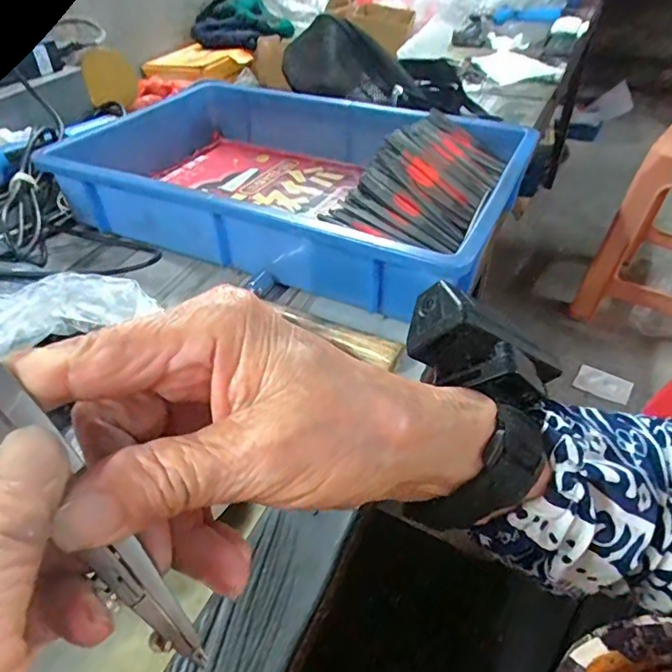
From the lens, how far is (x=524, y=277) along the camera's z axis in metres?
1.50

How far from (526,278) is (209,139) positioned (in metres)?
1.09

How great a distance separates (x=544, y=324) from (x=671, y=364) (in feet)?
1.05

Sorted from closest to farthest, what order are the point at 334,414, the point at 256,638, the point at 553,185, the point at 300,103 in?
the point at 334,414
the point at 256,638
the point at 300,103
the point at 553,185

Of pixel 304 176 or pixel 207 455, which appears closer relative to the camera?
pixel 207 455

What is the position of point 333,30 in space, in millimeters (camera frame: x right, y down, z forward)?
(-3, -407, 692)

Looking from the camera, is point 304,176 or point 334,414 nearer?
point 334,414

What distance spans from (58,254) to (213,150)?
0.27 metres

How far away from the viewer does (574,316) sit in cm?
147.7

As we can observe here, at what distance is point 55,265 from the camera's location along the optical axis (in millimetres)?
506

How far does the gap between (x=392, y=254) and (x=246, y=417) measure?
9.79 inches

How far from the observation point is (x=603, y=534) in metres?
0.22

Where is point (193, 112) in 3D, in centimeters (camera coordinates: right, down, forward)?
(-17.6, -27.4, 63.7)

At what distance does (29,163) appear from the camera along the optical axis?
49.6 centimetres

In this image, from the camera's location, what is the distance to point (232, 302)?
0.15 meters

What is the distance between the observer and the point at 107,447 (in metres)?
0.15

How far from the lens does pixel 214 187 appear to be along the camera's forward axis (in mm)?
612

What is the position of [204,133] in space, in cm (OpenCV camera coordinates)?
(-17.3, -26.5, 68.0)

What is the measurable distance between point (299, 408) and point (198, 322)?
0.04 meters

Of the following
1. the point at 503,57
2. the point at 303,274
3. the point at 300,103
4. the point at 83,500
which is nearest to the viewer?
the point at 83,500

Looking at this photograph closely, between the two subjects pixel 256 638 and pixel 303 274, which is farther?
pixel 303 274

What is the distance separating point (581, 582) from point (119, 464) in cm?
22.5

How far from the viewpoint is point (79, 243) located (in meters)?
0.52
